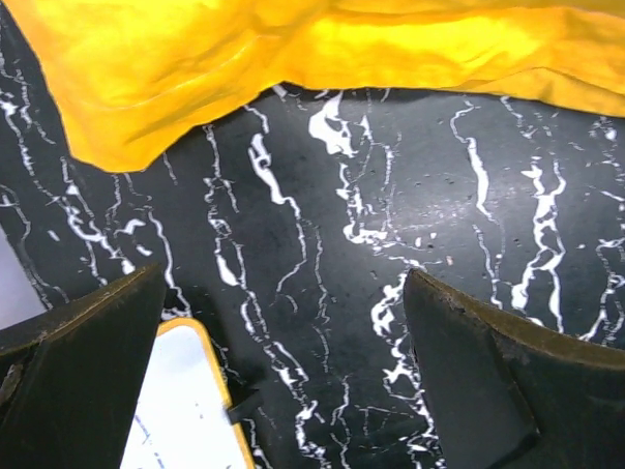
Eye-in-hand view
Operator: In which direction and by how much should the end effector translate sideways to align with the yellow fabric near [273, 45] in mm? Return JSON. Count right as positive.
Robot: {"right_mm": -5}
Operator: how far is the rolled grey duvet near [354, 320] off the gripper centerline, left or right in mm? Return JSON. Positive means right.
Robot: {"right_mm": null}
